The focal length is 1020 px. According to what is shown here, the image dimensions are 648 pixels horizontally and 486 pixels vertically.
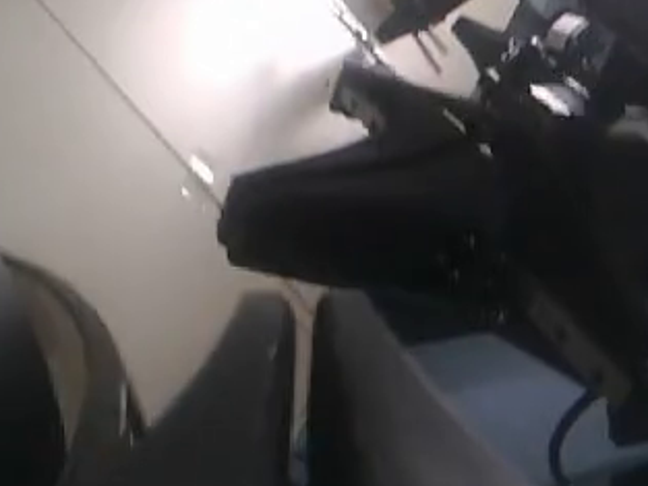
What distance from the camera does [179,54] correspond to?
101.7cm

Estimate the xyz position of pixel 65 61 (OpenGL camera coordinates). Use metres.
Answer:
(-0.226, 0.159, -0.880)

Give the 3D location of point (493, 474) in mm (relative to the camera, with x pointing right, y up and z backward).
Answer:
(13, -17, -80)

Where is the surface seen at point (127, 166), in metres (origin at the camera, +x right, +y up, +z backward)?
(-0.168, 0.065, -0.866)

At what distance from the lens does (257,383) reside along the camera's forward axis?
3.68 inches

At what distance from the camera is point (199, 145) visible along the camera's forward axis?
3.154ft

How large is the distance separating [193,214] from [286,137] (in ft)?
0.724

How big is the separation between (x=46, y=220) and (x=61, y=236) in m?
0.016

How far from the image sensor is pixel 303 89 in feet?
3.854

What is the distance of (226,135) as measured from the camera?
3.288 ft

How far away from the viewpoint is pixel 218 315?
85.2cm

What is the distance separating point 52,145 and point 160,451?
76.4 centimetres

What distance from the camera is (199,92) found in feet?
3.317

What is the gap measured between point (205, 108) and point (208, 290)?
0.746ft

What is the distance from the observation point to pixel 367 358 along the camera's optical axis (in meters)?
0.100

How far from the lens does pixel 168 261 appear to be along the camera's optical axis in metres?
0.842

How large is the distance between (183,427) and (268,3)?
118.8 centimetres
